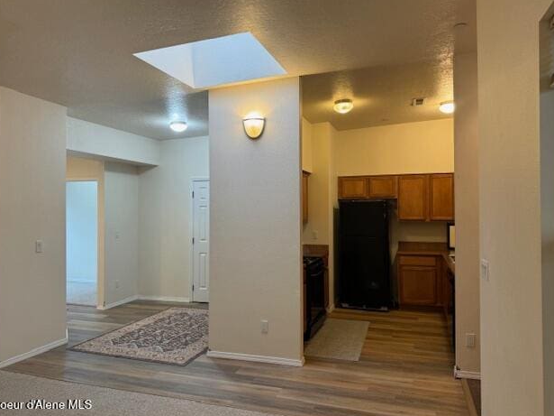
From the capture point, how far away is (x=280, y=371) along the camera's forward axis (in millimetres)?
3387

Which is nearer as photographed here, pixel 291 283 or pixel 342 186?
pixel 291 283

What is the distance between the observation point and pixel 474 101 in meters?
3.22

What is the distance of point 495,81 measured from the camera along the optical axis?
71.0 inches

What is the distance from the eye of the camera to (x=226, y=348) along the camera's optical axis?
3.72 meters

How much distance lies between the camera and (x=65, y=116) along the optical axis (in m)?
4.32

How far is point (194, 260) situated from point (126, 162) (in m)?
1.96

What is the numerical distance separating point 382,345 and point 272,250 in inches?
66.3

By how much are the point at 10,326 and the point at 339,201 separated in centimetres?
439

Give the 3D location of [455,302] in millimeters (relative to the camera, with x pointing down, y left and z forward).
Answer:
(845, -1593, 3329)

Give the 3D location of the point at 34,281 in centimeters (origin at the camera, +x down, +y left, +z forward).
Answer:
(77, 254, 388)

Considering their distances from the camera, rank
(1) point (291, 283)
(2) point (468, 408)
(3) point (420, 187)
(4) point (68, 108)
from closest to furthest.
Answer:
1. (2) point (468, 408)
2. (1) point (291, 283)
3. (4) point (68, 108)
4. (3) point (420, 187)

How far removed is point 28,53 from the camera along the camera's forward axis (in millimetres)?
2862

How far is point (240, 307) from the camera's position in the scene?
3669 millimetres

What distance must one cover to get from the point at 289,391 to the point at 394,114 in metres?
3.76

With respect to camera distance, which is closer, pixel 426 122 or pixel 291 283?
pixel 291 283

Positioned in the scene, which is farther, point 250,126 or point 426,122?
point 426,122

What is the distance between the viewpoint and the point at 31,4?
7.15 feet

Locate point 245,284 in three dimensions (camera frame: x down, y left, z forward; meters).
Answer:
(0.75, 0.31, 3.66)

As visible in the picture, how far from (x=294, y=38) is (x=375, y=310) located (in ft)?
13.6

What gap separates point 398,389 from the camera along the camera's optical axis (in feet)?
9.93

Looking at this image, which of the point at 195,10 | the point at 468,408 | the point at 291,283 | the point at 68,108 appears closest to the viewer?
the point at 195,10

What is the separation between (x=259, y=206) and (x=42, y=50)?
2.15m
